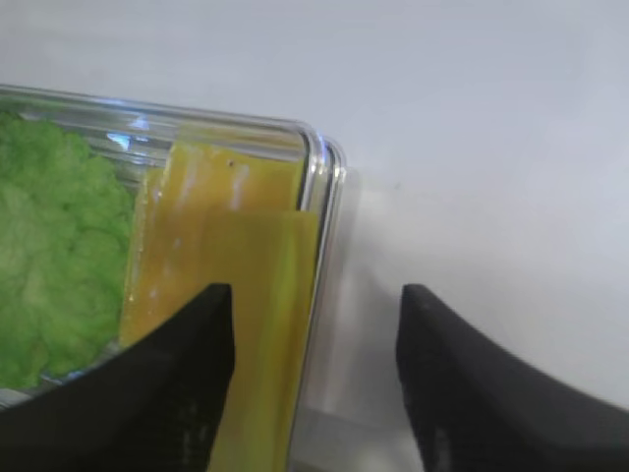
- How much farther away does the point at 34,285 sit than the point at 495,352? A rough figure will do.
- 13 cm
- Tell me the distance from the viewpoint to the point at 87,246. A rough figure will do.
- 21 cm
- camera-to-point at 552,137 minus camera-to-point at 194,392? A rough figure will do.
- 9 cm
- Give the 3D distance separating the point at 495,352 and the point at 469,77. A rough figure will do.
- 13 cm
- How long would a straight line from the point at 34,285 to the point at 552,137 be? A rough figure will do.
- 22 cm
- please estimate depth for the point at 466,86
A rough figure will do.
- 19 cm
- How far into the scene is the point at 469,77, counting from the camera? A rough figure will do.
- 19 cm
